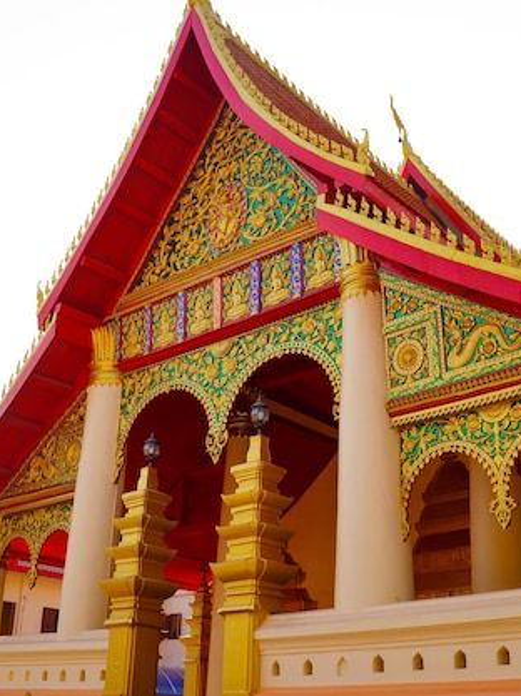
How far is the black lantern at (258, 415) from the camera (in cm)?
725.8
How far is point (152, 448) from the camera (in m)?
8.109
